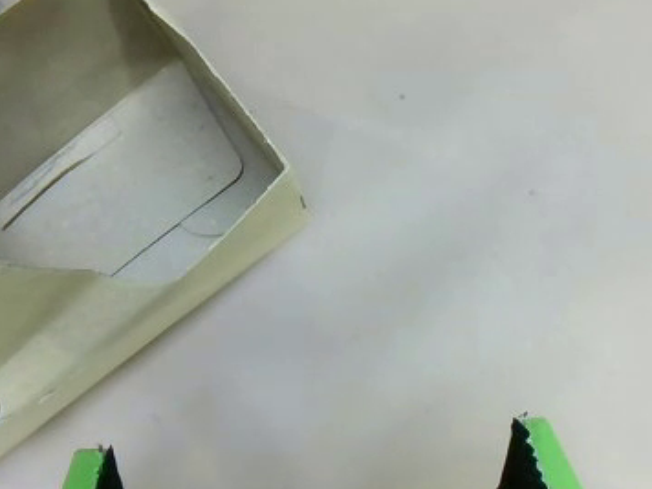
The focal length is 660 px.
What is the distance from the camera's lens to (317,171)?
24.3cm

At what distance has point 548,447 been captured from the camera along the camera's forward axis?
12.1 cm

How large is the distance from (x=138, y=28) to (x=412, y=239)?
121mm

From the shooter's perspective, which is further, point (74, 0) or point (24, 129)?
point (24, 129)

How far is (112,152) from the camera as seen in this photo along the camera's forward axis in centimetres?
24.9

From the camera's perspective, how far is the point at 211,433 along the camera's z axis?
0.765 ft

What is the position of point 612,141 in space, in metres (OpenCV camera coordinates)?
(0.110, -0.040, 0.237)

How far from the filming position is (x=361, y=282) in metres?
0.24

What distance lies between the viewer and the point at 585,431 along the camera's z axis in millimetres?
225

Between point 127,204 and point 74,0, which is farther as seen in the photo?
point 127,204

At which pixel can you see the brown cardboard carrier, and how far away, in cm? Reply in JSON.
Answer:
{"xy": [37, 167], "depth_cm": 24.7}

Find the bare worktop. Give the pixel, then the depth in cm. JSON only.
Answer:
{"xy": [568, 112], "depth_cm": 24.0}

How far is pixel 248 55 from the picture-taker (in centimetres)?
25.0

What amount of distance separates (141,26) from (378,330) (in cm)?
13.4

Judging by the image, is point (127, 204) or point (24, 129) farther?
point (127, 204)

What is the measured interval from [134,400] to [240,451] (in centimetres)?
4.5

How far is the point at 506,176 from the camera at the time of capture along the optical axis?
0.781ft

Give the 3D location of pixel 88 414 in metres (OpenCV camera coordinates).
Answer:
(-0.090, 0.065, 0.237)

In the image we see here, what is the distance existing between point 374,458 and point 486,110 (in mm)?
134
